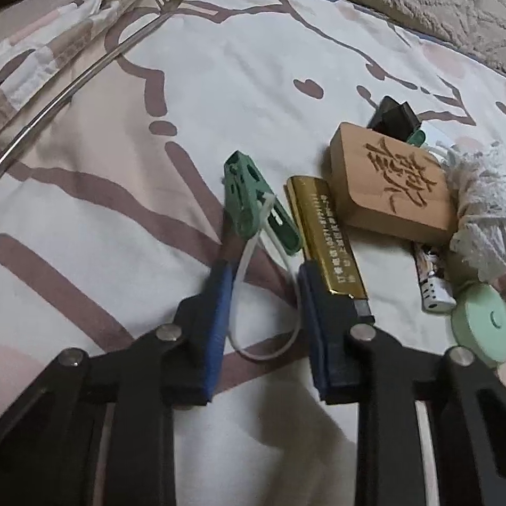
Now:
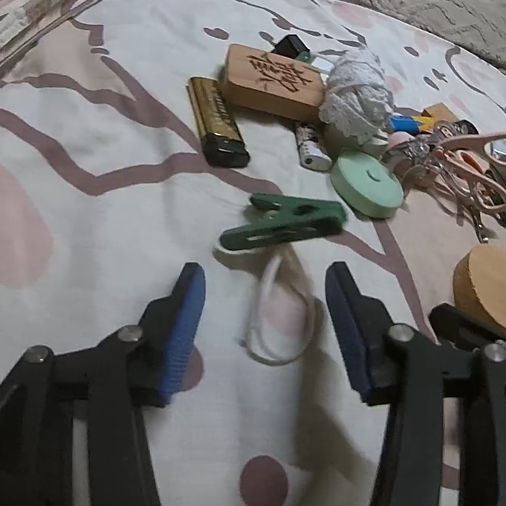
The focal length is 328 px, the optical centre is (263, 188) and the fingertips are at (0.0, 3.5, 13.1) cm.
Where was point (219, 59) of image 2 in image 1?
[320, 136]
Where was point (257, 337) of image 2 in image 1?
out of view
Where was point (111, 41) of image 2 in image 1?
[176, 104]
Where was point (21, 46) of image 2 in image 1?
[49, 105]
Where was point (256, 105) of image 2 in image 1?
[379, 227]
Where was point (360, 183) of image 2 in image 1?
[483, 333]
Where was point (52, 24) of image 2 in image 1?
[93, 67]
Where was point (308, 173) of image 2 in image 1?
[430, 320]
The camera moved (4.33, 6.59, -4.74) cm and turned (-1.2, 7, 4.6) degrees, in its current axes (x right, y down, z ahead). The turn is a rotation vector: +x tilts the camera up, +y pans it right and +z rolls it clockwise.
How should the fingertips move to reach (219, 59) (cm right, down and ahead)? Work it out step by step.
Match in image 1: (320, 136)
Lens distortion: too large to triangulate
Depth by eye ≈ 25.1 cm
Right of the camera ≈ -3.6 cm
Down from the camera ≈ -10.5 cm
From the fingertips = (right, down, depth) − fingertips = (-3.6, -10.5, 25.1) − (0.0, 3.5, 13.1) = (-3.6, -14.0, 12.0) cm
Would the fingertips close on that exact spot? no
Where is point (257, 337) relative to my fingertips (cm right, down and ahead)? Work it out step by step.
Match in image 1: out of view, so can't triangulate
Depth by eye ≈ 11.4 cm
Right of the camera ≈ -0.2 cm
Down from the camera ≈ 5.6 cm
From the fingertips = (right, down, depth) − fingertips = (-0.2, 5.6, 11.4) − (0.0, 3.5, 13.1) = (-0.2, 2.1, -1.7) cm
Would the fingertips close on that exact spot? maybe
